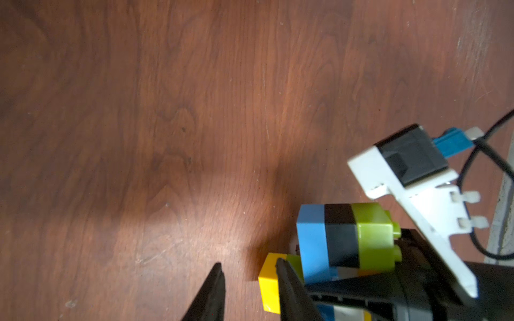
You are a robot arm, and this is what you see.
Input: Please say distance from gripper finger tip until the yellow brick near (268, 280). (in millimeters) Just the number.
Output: 57
